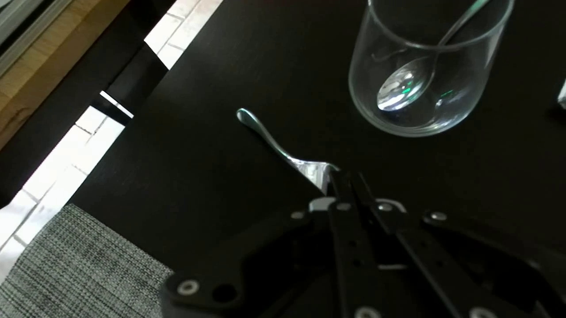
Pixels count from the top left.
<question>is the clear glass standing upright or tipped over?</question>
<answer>standing upright</answer>
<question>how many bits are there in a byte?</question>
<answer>eight bits</answer>
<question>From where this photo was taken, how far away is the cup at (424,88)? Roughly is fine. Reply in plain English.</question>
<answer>It's roughly 23 cm from the lens.</answer>
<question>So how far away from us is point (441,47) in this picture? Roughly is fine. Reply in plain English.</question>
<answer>Close to 20 cm.</answer>
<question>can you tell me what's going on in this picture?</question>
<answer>a black gripper is over a dark tabletop by a metal utensil, with a clear glass holding a spoon nearby and some grey woven fabric at the lower left.</answer>
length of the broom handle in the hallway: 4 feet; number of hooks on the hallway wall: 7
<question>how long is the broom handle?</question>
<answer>the broom handle is 4 feet long.</answer>
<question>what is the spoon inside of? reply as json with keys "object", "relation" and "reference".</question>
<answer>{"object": "spoon", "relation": "in", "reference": "clear glass"}</answer>
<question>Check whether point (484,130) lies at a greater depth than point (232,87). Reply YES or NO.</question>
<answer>NO.</answer>
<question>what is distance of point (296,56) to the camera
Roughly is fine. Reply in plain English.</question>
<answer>That's 30 cm.</answer>
